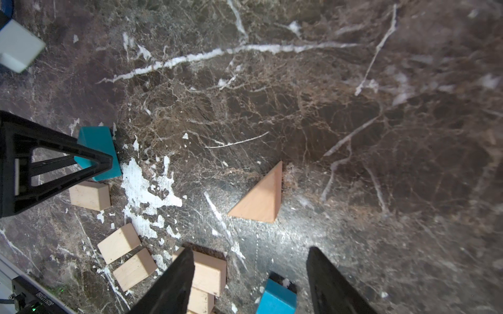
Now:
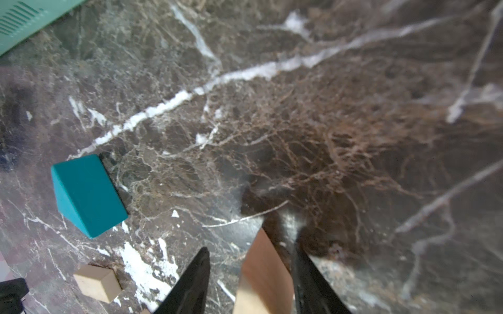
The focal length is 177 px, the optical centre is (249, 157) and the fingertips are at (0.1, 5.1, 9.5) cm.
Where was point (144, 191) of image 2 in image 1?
[164, 116]
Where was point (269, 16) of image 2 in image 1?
[281, 19]
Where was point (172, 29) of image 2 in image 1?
[222, 9]
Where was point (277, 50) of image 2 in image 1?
[281, 38]
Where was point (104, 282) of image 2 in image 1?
[100, 191]
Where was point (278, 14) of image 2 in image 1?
[286, 19]
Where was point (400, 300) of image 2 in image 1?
[320, 201]
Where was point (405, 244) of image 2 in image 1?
[327, 163]
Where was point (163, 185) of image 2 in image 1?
[183, 112]
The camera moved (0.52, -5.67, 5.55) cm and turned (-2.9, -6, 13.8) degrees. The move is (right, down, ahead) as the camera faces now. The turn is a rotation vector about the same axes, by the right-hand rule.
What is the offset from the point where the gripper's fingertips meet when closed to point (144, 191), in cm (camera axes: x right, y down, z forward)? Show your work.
Same point in image 1: (164, 116)
Lens distortion: small, but non-square pixels can throw off triangulation
Depth by eye ≈ 14.3 cm
Right of the camera = (x − centre x) × depth / focal length = (144 − 249) × 14.3 / 177 = -8.5 cm
Down from the camera = (y − centre y) × depth / focal length = (191 − 157) × 14.3 / 177 = 2.7 cm
From the fingertips = (right, down, depth) − fingertips = (-8.5, 2.7, 14.3) − (0.1, 5.1, 9.5) = (-8.6, -2.4, 4.8) cm
Would the fingertips close on that exact spot? no
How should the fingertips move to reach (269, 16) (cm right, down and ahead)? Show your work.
Same point in image 1: (281, 19)
Lens distortion: small, but non-square pixels can throw off triangulation
Depth by eye ≈ 7.7 cm
Right of the camera ≈ 0.9 cm
Down from the camera ≈ -5.8 cm
From the fingertips = (right, down, depth) − fingertips = (0.9, -5.8, 7.7) − (0.1, 5.1, 9.5) = (0.8, -10.9, -1.8) cm
Would the fingertips close on that exact spot? no
